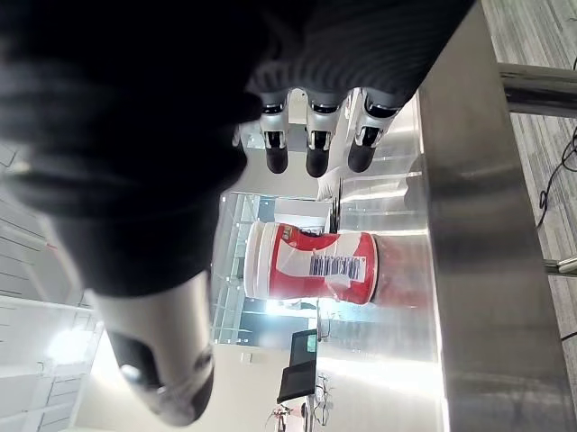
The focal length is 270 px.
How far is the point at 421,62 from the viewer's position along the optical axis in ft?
0.242

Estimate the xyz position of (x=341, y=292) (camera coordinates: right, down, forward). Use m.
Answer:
(0.039, 0.045, 0.181)

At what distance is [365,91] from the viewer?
10.6cm

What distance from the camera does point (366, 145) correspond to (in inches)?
5.74

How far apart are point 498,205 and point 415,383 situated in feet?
0.257

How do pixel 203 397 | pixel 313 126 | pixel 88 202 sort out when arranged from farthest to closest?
pixel 313 126 → pixel 203 397 → pixel 88 202

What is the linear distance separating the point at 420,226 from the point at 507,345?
0.165 ft

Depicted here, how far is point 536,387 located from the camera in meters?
0.086

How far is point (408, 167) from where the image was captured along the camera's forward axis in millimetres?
137

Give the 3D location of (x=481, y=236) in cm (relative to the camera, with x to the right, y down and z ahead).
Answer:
(7.6, 0.4, 10.4)

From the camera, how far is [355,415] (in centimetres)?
20.2

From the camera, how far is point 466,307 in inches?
3.80

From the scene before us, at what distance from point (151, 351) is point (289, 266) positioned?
0.123m

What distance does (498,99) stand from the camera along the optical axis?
0.408 ft

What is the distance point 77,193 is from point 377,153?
0.627 ft

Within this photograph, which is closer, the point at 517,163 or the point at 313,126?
the point at 517,163

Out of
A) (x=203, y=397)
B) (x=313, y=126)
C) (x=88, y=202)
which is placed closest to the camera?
(x=88, y=202)

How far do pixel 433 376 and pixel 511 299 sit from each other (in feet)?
0.127

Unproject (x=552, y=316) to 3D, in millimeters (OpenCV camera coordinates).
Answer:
(93, 31, 92)

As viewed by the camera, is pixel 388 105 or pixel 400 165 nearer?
pixel 388 105

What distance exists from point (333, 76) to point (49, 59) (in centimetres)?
6.3

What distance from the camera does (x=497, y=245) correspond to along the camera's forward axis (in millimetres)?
102

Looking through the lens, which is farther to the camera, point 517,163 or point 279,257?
point 279,257
